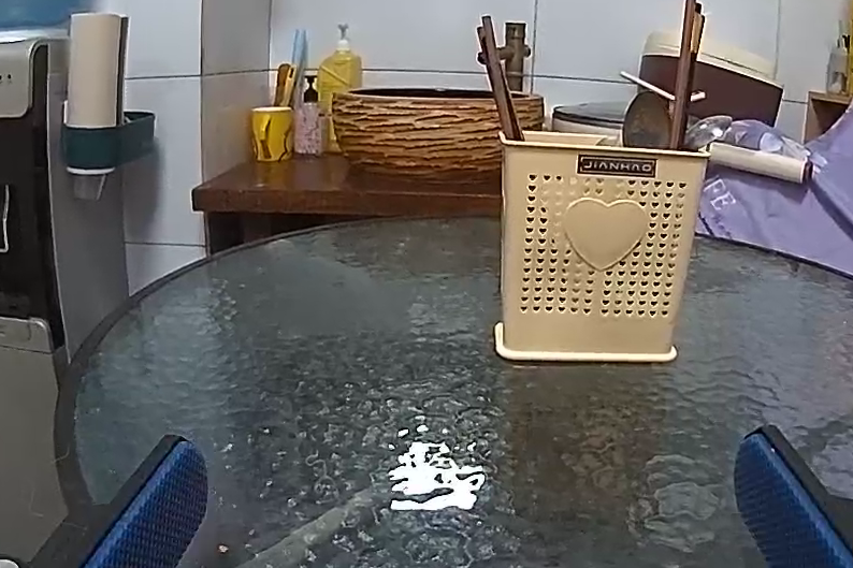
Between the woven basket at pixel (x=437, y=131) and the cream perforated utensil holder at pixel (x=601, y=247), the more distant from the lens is the woven basket.
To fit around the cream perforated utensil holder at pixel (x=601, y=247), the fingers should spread 13.2 cm.
